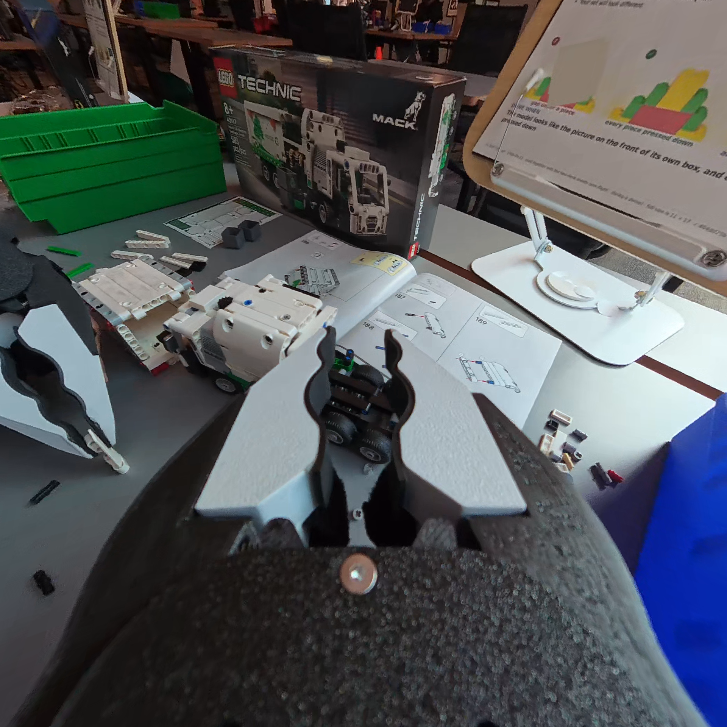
Q: Is the open instruction booklet near (452,326) nearer than 0.6 m to the camera or not?
A: yes
Q: How much farther from the camera is the white beam near (108,452) than the blue bin near (692,531)? (Unit: metres) Roughly is fine.
A: 0.04
Q: how far the white tailgate panel near (133,291) from point (264,528)
(Unit: metres) Roughly is fine.
A: 0.29
Q: Camera distance of the white tailgate panel near (133,291)? (Unit: metres) Roughly is fine.
A: 0.27
Q: How far do you reckon the white truck model near (251,326) is from the blue bin near (692,531)? (Unit: metres) Roughly is fine.
A: 0.29
Q: What's the straight distance from the white beam near (108,452) over to the open instruction booklet near (452,326)? (Unit: metres) Roughly is fine.
A: 0.32
Q: Measure how much further back point (147,261) is relative to the white truck model near (251,326). (Unit: metres) Roughly is fine.
A: 0.20
Q: At what distance from the camera does point (268,484) appear? (Unit: metres) Roughly is fine.
A: 0.07
